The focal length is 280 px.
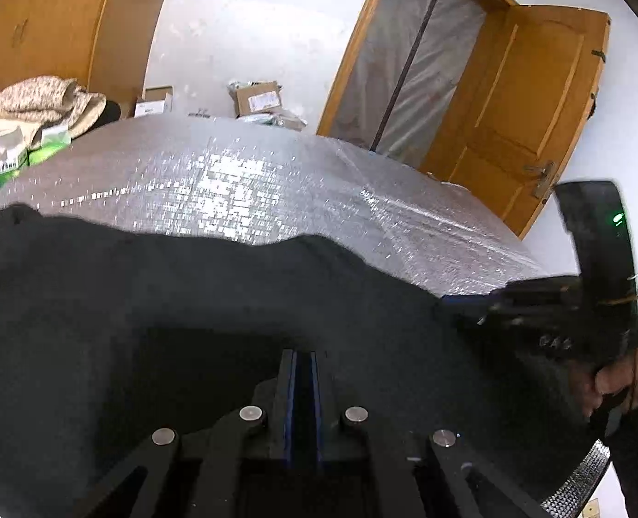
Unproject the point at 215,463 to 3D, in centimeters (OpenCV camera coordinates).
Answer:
(-2.4, 4.7, 5.0)

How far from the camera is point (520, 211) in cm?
99.6

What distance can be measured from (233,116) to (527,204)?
1.426m

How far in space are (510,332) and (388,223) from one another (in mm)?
198

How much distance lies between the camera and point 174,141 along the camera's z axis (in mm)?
347

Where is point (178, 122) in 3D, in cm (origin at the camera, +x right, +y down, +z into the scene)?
(-25.8, -26.4, 44.1)

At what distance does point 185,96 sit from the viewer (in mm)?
1144

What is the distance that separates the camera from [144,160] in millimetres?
276

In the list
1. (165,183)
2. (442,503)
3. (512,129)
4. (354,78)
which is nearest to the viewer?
(442,503)

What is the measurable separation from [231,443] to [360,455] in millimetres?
33

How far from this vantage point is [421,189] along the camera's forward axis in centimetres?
52.2

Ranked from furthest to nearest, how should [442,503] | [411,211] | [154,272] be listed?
1. [411,211]
2. [154,272]
3. [442,503]

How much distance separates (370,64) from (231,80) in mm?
825

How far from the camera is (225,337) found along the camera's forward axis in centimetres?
11.9

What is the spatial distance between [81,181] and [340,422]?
318mm

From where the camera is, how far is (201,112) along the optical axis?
1.217m

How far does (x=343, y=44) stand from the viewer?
1.108 m

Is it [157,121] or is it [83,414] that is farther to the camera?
[157,121]

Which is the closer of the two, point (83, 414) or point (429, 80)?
point (83, 414)

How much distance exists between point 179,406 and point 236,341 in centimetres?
4.0

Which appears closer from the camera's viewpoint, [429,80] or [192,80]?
[192,80]

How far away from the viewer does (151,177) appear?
0.814 ft

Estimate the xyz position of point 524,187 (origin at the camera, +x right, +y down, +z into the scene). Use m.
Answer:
(0.901, -0.332, 0.979)
